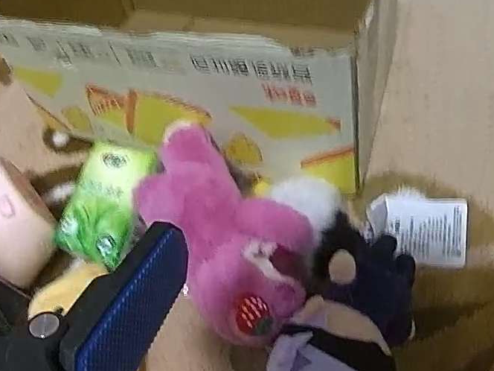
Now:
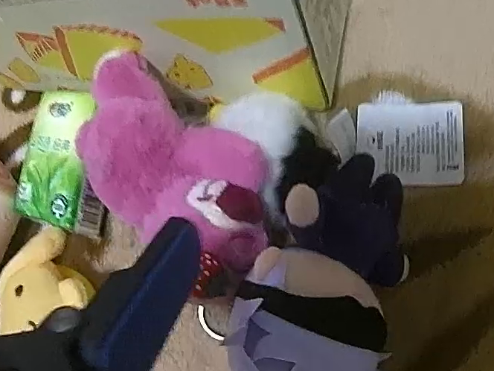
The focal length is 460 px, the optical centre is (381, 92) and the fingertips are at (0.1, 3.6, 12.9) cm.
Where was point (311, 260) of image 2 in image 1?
[346, 310]
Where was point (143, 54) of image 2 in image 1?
[208, 128]
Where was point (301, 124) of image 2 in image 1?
[338, 206]
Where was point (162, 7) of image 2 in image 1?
[242, 96]
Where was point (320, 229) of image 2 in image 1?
[352, 289]
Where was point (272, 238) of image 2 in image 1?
[308, 292]
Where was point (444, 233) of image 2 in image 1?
[445, 305]
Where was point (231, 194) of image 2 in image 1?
[280, 253]
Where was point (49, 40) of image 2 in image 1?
[119, 99]
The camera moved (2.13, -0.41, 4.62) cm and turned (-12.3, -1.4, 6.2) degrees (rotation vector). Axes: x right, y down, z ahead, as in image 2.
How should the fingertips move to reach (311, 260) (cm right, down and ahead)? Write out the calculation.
Match in image 1: (346, 310)
Lens distortion: significant, but it mostly cancels in the depth
With the camera's turn undone = (346, 310) rotated by (12.3, 1.4, -6.2) degrees = (376, 200)
Parallax in x = 376 − 311 = 65 px
Pixels from centre = 376 − 381 = -5 px
Depth = (focal length × move right − pixels from centre × move ahead) / parallax = (460 × 2.13 − (-5) × 4.62) / 65 = (979.8 − (-23.1)) / 65 = 1002.9 / 65 = 15.4 cm
Right of the camera ≈ -2.5 cm
Down from the camera ≈ 5.9 cm
Offset = (right, down, depth) − fingertips = (-2.5, 5.9, 15.4) − (0.1, 3.6, 12.9) = (-2.6, 2.3, 2.5) cm
Between the fingers? no
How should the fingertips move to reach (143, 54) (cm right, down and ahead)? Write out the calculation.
Match in image 1: (208, 128)
Lens distortion: too large to triangulate
Estimated depth ≈ 18.6 cm
Right of the camera ≈ -10.7 cm
Down from the camera ≈ -1.7 cm
Offset = (right, down, depth) − fingertips = (-10.7, -1.7, 18.6) − (0.1, 3.6, 12.9) = (-10.8, -5.3, 5.7) cm
Between the fingers? no
